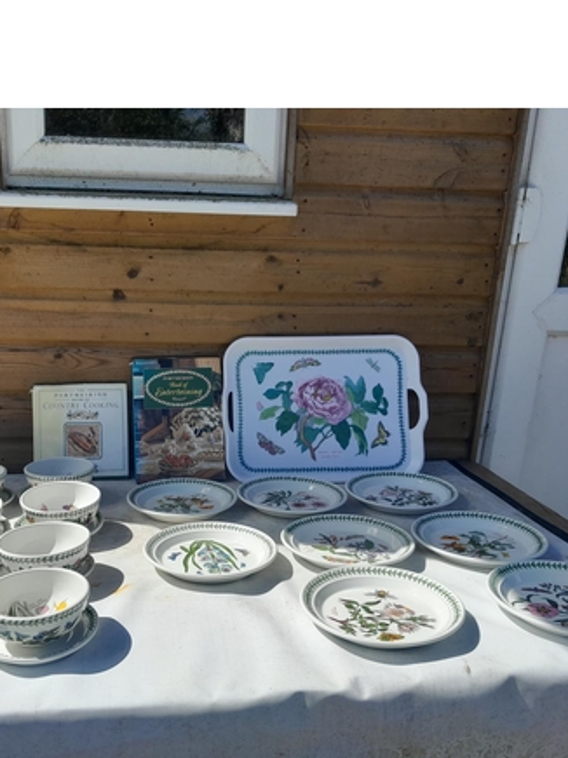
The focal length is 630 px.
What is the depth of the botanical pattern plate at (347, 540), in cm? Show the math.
Opposite edges: (282, 543), (411, 537)
True span ~ 25.5 cm
Span in pixels = sqrt((411 - 282)**2 + (543 - 537)**2) = 129 px
Depth = focal length * true span / span in pixels = 630 * 25.5 / 129 = 124.5 cm
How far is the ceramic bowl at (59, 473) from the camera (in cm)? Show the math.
Opposite edges: (23, 472), (95, 468)
True span ~ 16.7 cm
Span in pixels = sqrt((95 - 23)**2 + (472 - 468)**2) = 72 px
Depth = focal length * true span / span in pixels = 630 * 16.7 / 72 = 146.1 cm
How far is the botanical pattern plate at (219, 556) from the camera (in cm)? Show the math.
Opposite edges: (145, 552), (277, 552)
True span ~ 25.1 cm
Span in pixels = 277 - 145 = 132 px
Depth = focal length * true span / span in pixels = 630 * 25.1 / 132 = 119.8 cm
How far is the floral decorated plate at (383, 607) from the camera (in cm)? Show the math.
Opposite edges: (303, 607), (465, 607)
True span ~ 26.7 cm
Span in pixels = 465 - 303 = 162 px
Depth = focal length * true span / span in pixels = 630 * 26.7 / 162 = 103.8 cm
